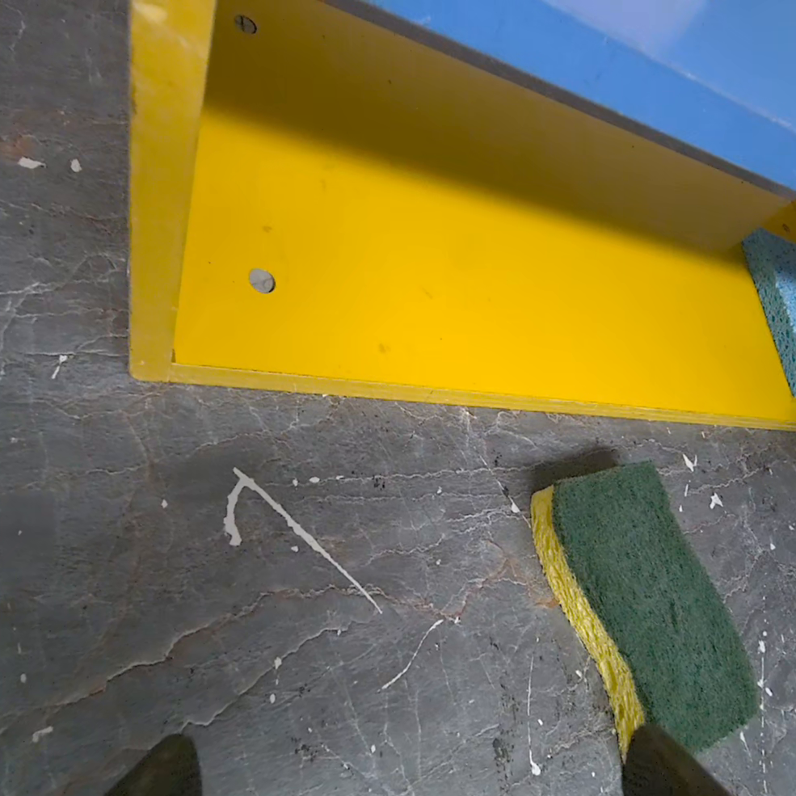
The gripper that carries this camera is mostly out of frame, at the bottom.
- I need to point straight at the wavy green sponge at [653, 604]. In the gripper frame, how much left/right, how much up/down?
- It's 9.8 centimetres right and 6.1 centimetres down.
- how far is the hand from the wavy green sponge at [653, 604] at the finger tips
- It's 16.1 centimetres.
